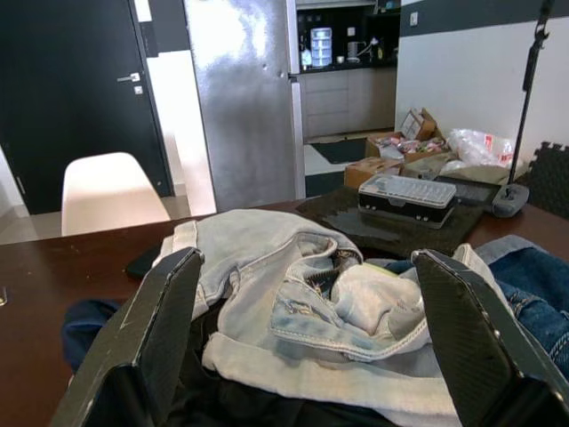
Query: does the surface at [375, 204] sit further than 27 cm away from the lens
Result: Yes
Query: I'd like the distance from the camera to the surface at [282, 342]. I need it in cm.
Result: 23.3
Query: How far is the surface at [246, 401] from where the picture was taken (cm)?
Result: 21.5
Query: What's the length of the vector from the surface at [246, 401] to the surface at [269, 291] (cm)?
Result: 8.2
